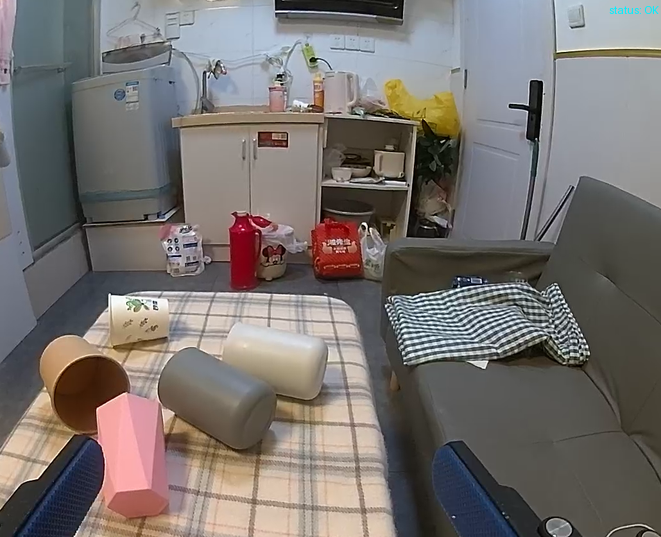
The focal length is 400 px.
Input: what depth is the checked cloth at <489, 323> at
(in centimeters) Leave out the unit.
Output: 93.2
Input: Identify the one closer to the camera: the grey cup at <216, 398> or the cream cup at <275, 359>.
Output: grey cup
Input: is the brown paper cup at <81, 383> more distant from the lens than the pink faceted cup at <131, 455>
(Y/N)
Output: Y
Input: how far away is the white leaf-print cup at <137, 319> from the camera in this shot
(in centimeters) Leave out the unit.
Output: 45.9
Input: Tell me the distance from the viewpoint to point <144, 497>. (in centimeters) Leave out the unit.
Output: 24.0
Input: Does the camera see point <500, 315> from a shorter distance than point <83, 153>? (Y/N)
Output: Y
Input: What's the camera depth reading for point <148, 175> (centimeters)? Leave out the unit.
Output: 179.8
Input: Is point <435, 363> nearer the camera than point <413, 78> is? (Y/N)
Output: Y
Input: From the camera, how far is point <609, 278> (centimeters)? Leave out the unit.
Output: 84.2
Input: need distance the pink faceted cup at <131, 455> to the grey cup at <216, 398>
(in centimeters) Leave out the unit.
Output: 9.4
